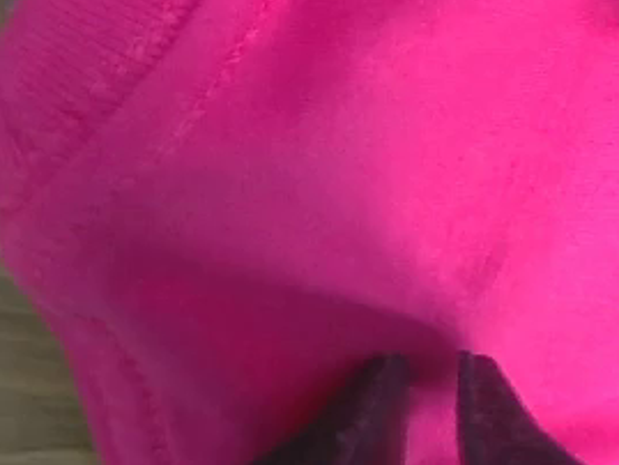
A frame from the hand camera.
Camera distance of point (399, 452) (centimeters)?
It's 14.0 centimetres away.

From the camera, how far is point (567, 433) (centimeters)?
16.6 centimetres, roughly.

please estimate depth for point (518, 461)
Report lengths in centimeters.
9.2 centimetres or so.

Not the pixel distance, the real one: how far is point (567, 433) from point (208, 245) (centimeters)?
Close to 8.2 centimetres.

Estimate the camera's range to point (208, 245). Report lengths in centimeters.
It's roughly 12.7 centimetres from the lens.

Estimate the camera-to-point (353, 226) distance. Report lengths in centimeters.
Roughly 13.2 centimetres.

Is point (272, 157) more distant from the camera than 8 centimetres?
Yes.

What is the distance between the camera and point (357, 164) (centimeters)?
Depth: 12.7 centimetres.

